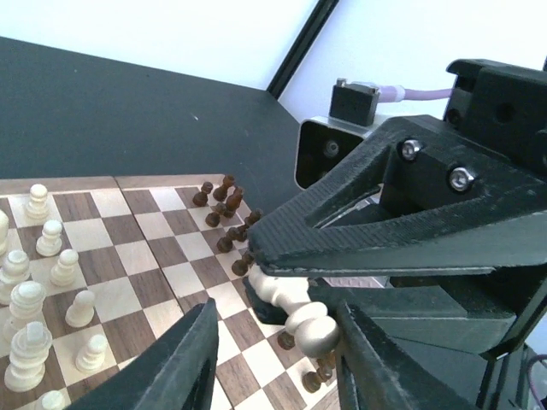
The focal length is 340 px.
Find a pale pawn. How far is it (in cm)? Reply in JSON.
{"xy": [49, 243], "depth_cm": 23.6}
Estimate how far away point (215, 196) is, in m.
0.386
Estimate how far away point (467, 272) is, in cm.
9.0
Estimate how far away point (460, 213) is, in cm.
8.5
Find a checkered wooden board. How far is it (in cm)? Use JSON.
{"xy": [150, 262], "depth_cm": 28.1}
